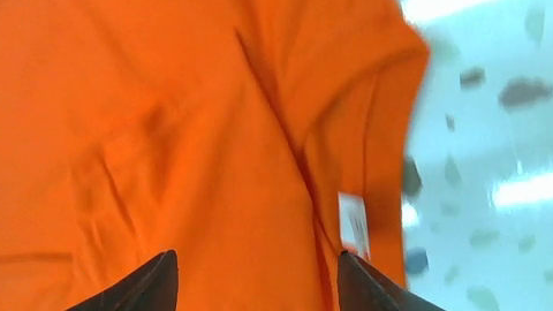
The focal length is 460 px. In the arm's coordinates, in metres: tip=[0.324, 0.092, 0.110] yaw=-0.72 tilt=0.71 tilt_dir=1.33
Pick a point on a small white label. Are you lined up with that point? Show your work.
Small white label: pixel (351, 209)
Where the gripper would land if it went straight down: (324, 199)
Gap right in the image: about 0.014 m
Gap up in the image: about -0.004 m
Image right, in the arm's axes = (cos(yaw), sin(yaw)) = (cos(-0.72), sin(-0.72)) = (0.752, -0.659)
Image up, in the arm's axes = (-sin(yaw), cos(yaw)) = (0.659, 0.752)
Move = gap right * image right + gap up * image up = 0.014 * (0.752, -0.659) + (-0.004) * (0.659, 0.752) = (0.008, -0.012) m
Goal = tip + move = (0.324, 0.092) + (0.008, -0.012) = (0.332, 0.080) m
Distance to move = sqrt(0.008^2 + (-0.012)^2) = 0.014 m
Lined up (within 0.02 m)? 0.014 < 0.02, so yes
